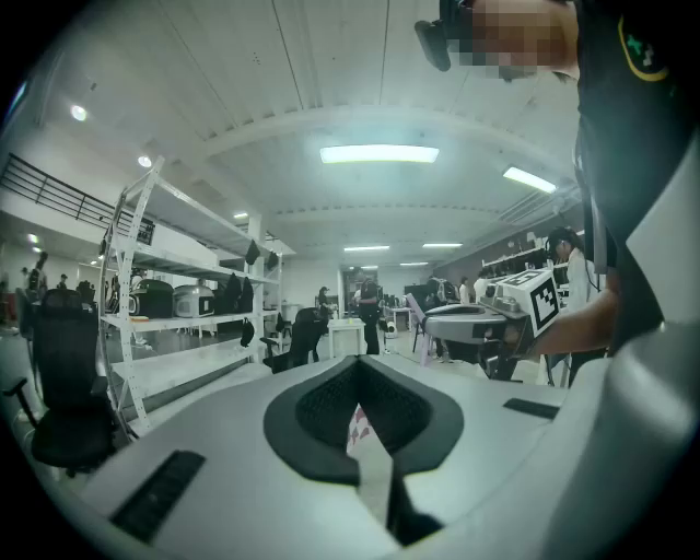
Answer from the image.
Q: What's the depth of the point at (464,186) in this frame?
A: Approx. 225 cm.
Q: Is it the case that the point at (396,197) is closer to the camera than the point at (341,150)?
A: No.
Q: Tell me how far into the scene the point at (343,194) sits, measured from the camera.
A: Approx. 259 cm.
Q: What is the distance between the camera and the point at (253,197)?
A: Approx. 231 cm.
